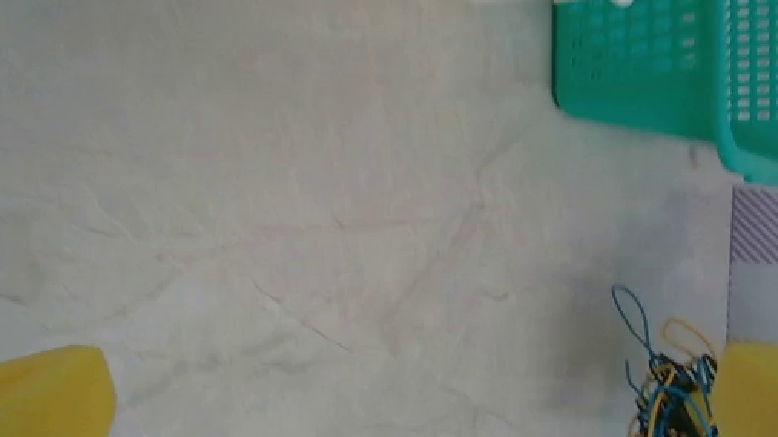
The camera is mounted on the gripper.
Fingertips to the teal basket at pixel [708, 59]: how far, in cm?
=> The teal basket is 24.7cm away.
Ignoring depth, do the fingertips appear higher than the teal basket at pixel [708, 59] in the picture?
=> No.
